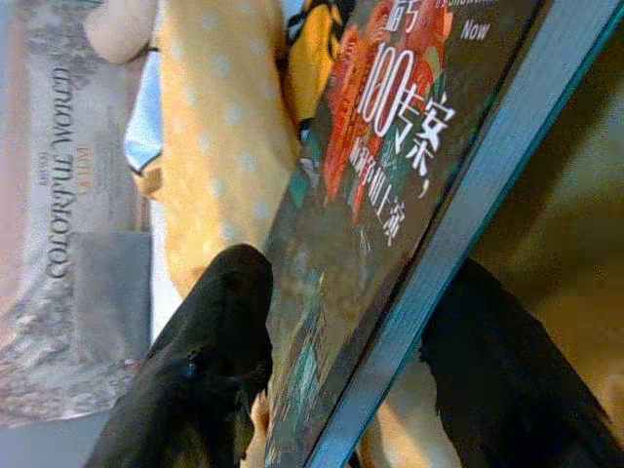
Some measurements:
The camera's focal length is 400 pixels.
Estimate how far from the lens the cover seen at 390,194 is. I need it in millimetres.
~83mm

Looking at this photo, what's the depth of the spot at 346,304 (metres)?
~0.091m

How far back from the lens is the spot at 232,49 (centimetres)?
~22.7cm

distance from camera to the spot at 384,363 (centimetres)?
~7.6cm

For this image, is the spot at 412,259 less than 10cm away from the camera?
yep

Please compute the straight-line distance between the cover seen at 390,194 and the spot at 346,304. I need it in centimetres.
~2.8cm

